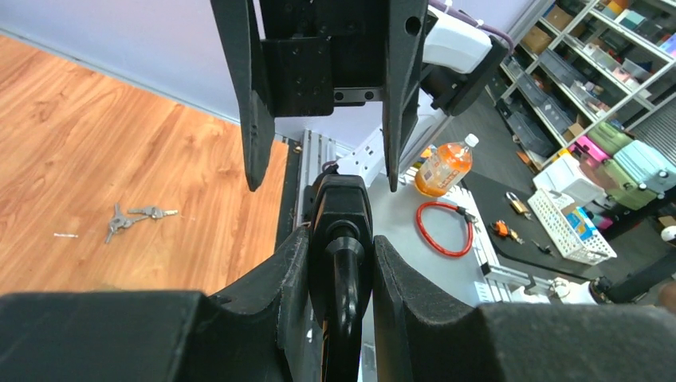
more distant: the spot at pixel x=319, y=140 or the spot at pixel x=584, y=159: the spot at pixel x=584, y=159
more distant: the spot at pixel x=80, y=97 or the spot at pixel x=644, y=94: the spot at pixel x=644, y=94
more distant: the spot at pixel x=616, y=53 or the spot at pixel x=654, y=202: the spot at pixel x=616, y=53
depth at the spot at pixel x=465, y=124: 13 ft
